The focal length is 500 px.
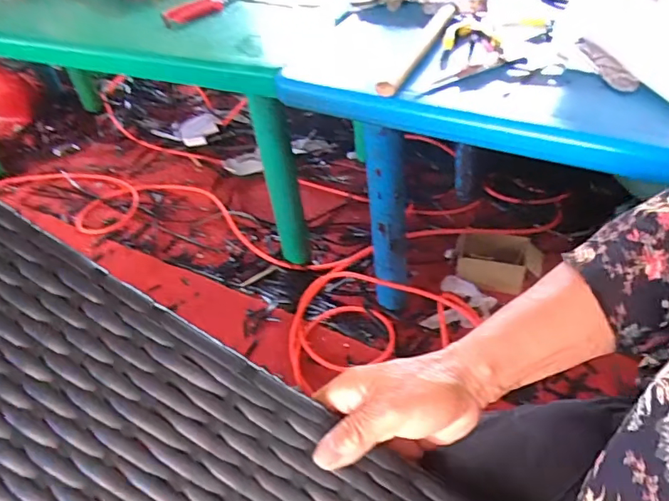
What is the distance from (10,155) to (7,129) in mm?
238

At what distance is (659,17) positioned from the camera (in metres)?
0.612

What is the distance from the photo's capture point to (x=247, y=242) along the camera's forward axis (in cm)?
117.7

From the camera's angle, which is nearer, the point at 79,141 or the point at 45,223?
the point at 45,223

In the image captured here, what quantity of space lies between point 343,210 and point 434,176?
0.283 metres

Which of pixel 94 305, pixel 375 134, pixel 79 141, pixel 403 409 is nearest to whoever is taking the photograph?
pixel 403 409

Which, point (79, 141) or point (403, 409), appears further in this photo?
point (79, 141)

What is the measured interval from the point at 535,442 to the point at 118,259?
3.542ft

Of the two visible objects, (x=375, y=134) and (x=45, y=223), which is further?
(x=45, y=223)

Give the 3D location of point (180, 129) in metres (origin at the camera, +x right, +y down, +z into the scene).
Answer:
(-0.521, -0.408, 1.680)

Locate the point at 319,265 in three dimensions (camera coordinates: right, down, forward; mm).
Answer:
(-33, 34, 1107)

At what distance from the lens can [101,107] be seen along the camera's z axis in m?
1.869

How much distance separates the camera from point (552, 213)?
1.197 meters

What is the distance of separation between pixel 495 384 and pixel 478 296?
0.721 m

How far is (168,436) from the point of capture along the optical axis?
0.966 ft

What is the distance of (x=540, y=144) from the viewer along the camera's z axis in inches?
20.89

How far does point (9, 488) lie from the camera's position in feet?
0.911

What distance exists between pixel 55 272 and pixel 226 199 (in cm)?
107.1

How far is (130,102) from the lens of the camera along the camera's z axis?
1.873 metres

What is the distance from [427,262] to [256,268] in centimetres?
39.0

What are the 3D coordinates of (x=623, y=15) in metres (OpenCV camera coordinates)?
(0.355, -0.289, 0.612)

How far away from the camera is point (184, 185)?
1435mm

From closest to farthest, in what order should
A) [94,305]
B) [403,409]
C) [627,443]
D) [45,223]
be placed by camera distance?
[627,443] → [403,409] → [94,305] → [45,223]
